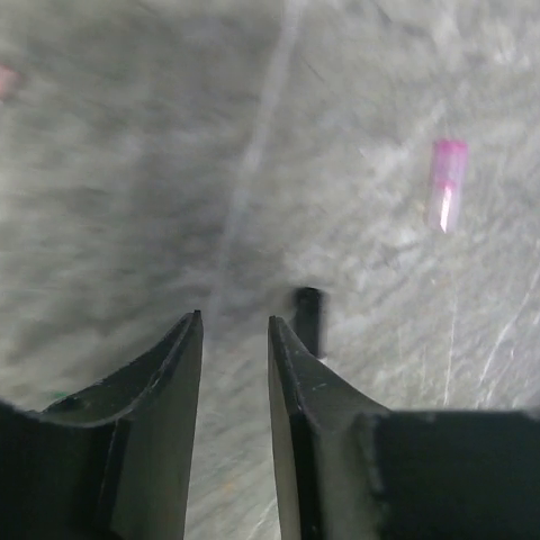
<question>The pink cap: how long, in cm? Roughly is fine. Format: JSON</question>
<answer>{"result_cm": 4}</answer>
